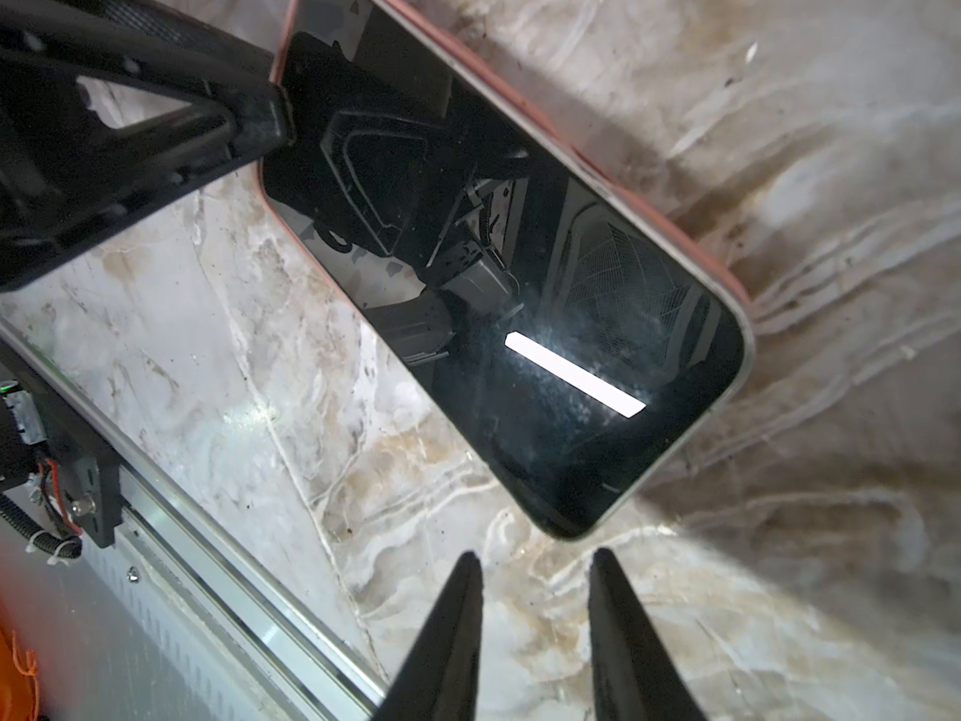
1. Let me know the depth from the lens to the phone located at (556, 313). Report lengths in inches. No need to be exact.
4 in
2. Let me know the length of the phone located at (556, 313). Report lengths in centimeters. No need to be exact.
15 cm
